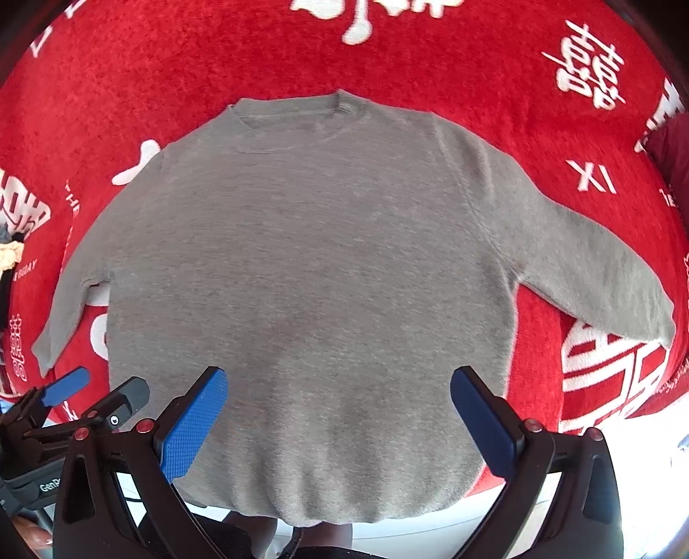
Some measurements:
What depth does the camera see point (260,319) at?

~8.4 in

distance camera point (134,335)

~8.7 in

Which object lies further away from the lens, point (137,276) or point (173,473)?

point (137,276)

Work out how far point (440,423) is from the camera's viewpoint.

~7.6 in

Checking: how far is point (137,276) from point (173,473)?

~9.8 in

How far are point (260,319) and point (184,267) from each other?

~3.8 in

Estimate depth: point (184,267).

~8.9 in

